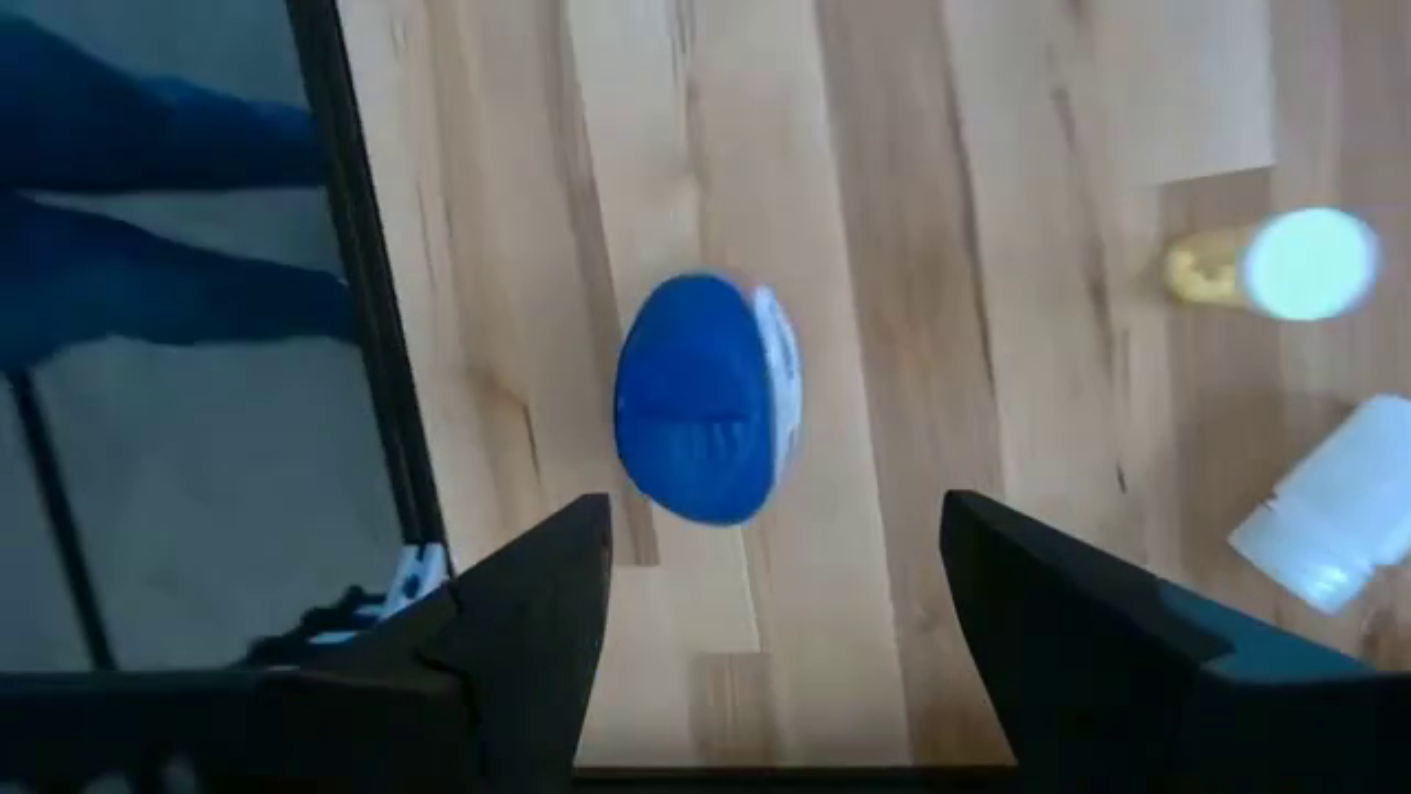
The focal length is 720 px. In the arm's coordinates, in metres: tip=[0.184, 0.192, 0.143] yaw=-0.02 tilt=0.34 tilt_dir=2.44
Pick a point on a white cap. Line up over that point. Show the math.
White cap: pixel (1310, 256)
Going straight down, the gripper lands at: (866, 387)
Error right in the picture ≈ 0.106 m
Error up in the picture ≈ 0.043 m
Picture right, in the arm's axes = (cos(yaw), sin(yaw)) = (cos(-0.02), sin(-0.02)) = (1.000, -0.020)
Picture up, in the arm's axes = (-sin(yaw), cos(yaw)) = (0.020, 1.000)
Move = error right · picture right + error up · picture up = 0.106 · (1.000, -0.020) + 0.043 · (0.020, 1.000) = (0.107, 0.041) m
Target = tip + move = (0.184, 0.192) + (0.107, 0.041) = (0.291, 0.233) m
Length of the move = √(0.107² + 0.041²) = 0.115 m
Lined up before the move (within 0.02 m)? 0.115 ≥ 0.02, so no
